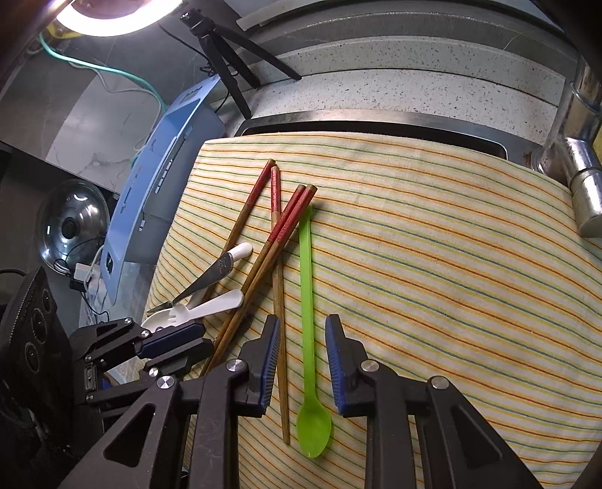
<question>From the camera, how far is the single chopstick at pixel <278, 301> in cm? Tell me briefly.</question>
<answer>Roughly 15.8 cm.</answer>
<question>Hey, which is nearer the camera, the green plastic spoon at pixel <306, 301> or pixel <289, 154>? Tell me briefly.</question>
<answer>The green plastic spoon at pixel <306, 301>, it seems.</answer>
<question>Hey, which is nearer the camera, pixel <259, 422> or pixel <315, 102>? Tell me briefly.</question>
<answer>Pixel <259, 422>, I think.</answer>
